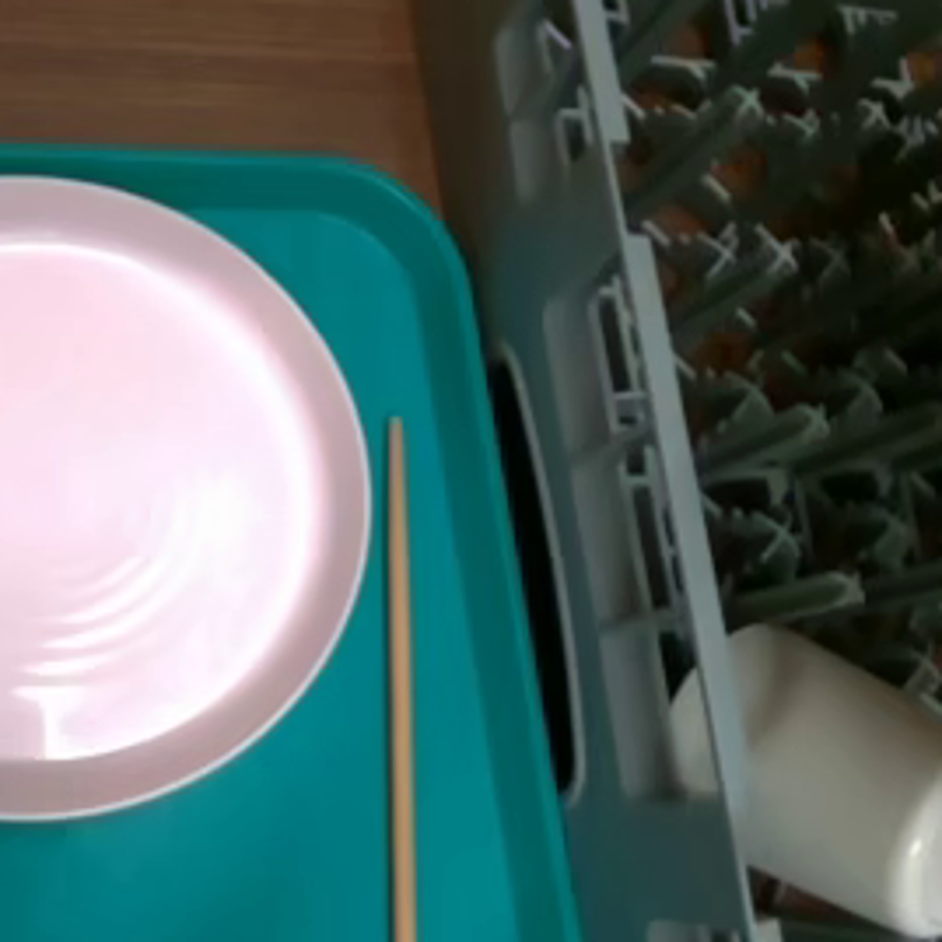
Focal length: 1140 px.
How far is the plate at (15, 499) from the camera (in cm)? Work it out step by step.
Actual size ~ 18.5 cm
Opposite edges: (17, 180), (17, 817)
Apparent size = 817 - 180 = 637 px
Depth = focal length * actual size / apparent size = 1140 * 18.5 / 637 = 33.1 cm
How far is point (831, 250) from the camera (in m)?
0.45
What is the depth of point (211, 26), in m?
0.40
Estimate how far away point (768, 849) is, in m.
0.33
